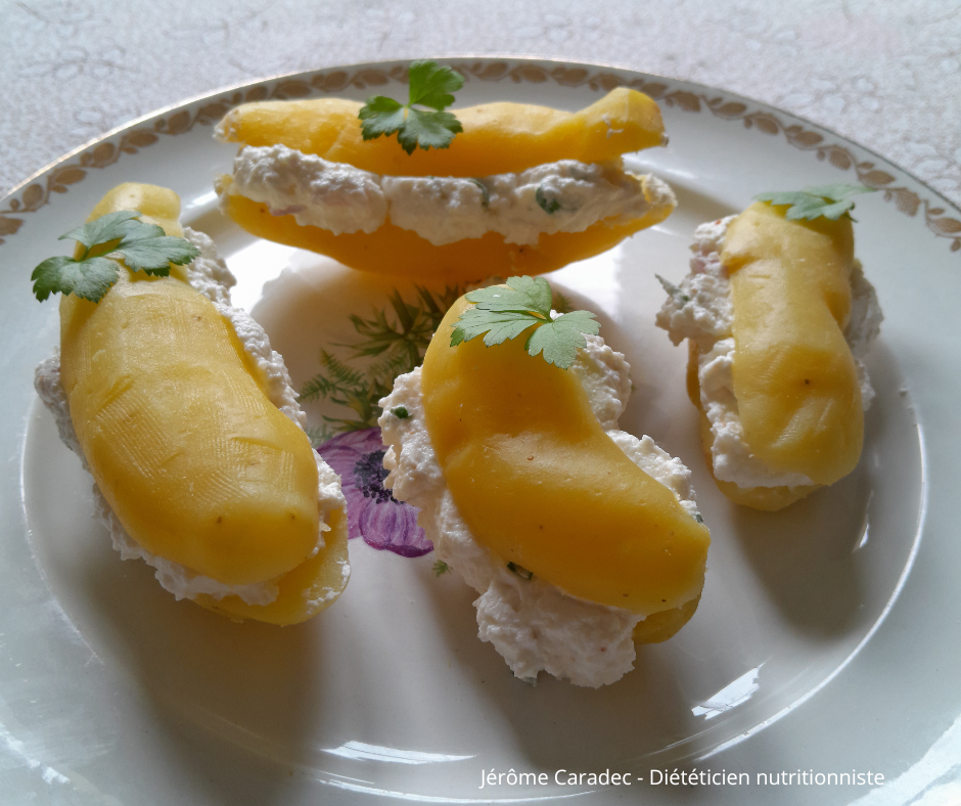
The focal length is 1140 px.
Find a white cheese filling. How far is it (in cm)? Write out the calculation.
Location: (446, 197)
Edge pixels: (228, 188), (673, 200)
Apparent size = √((673 - 228)² + (200 - 188)²) = 445 px
Real size ≈ 9.5 cm
Distance = focal length × real size / apparent size = 1140 × 9.5 / 445 = 24.3 cm
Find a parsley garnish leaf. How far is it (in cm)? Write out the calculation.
Location: (104, 265)
Edge pixels: (33, 279), (186, 240)
Apparent size = √((186 - 33)² + (279 - 240)²) = 158 px
Real size ≈ 3.1 cm
Distance = focal length × real size / apparent size = 1140 × 3.1 / 158 = 22.4 cm
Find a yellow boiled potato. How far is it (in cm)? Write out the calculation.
Location: (469, 148)
Edge pixels: (221, 133), (662, 133)
Apparent size = 662 - 221 = 441 px
Real size ≈ 9.5 cm
Distance = focal length × real size / apparent size = 1140 × 9.5 / 441 = 24.6 cm
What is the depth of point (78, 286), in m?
0.22
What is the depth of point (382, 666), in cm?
21.4
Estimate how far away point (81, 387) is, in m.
0.21
